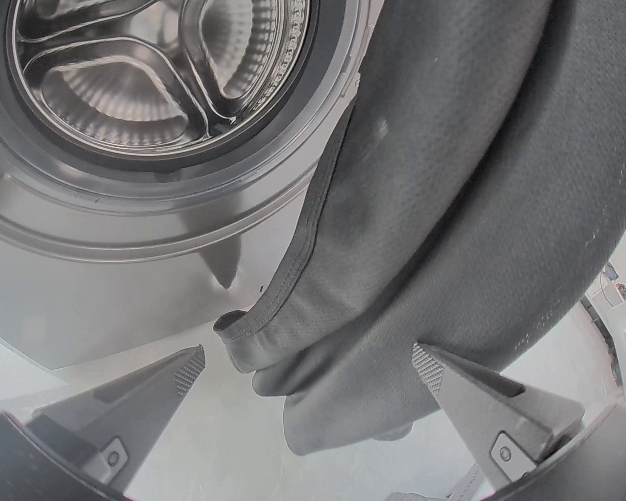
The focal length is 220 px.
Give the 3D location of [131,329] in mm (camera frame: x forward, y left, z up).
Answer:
(269, 276, -126)

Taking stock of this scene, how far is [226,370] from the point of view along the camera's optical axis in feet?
1.210

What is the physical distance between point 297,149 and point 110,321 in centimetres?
34.0

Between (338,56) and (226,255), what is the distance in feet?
0.895

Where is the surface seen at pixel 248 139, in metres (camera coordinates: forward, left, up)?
(0.246, 0.078, 0.135)

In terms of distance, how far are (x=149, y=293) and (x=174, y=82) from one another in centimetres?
37.2

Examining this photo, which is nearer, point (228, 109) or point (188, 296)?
point (188, 296)

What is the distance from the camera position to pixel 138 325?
273mm

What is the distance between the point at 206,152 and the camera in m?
0.235

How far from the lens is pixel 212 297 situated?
34.3cm

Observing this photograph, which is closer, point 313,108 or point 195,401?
point 313,108

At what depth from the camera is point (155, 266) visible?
22.2 cm

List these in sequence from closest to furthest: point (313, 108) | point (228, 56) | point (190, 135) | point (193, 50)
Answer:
point (313, 108)
point (193, 50)
point (228, 56)
point (190, 135)

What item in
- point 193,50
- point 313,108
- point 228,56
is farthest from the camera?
point 228,56

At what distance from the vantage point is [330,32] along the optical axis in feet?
0.545

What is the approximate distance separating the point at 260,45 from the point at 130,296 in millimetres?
519

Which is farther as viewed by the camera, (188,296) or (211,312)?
(211,312)

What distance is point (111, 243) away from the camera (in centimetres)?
17.2

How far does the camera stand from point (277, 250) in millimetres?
362

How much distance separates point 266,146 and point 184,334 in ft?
1.211

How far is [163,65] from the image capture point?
0.852 ft

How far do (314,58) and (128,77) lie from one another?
334 mm

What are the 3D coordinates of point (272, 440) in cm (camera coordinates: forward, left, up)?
(31.1, 6.6, -32.9)
